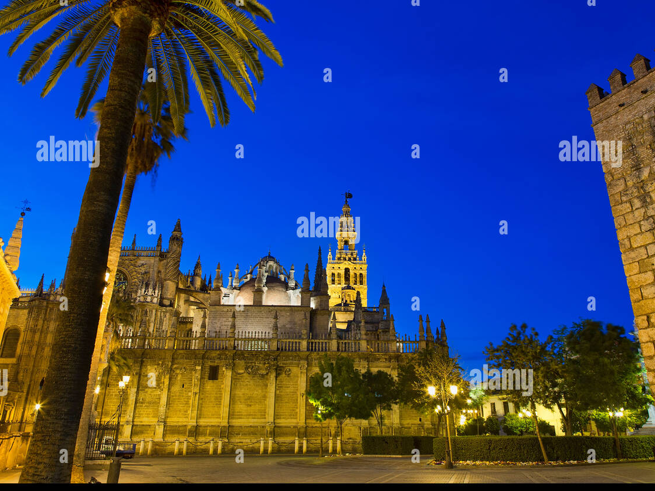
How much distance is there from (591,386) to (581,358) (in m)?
1.47

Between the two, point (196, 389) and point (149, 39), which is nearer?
point (149, 39)

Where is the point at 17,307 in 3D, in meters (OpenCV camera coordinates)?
(-29.75, 5.96, 41.21)

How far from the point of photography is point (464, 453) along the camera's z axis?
1817 centimetres

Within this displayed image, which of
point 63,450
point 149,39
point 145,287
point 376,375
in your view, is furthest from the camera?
point 145,287

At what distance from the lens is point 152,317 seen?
4465 centimetres

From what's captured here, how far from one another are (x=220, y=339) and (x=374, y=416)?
13.2 m

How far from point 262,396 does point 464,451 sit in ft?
57.9

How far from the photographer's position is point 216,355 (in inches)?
1290

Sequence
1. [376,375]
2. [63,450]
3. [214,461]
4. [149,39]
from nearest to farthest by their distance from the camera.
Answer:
1. [63,450]
2. [149,39]
3. [214,461]
4. [376,375]

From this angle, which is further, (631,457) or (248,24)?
(631,457)

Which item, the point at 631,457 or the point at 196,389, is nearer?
the point at 631,457

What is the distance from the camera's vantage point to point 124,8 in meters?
8.23

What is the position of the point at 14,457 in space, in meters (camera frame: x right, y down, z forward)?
(-14.35, 9.76, 19.53)

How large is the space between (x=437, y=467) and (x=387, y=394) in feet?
39.4

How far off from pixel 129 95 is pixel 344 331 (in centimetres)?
5029

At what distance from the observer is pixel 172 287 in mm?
48651

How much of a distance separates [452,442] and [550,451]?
4127 millimetres

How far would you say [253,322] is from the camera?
45.9 meters

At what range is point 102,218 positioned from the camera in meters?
7.09

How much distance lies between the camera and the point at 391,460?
22092 mm

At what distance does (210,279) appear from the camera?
2368 inches

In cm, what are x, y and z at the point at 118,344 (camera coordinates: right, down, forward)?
(-1238, 588, 2542)
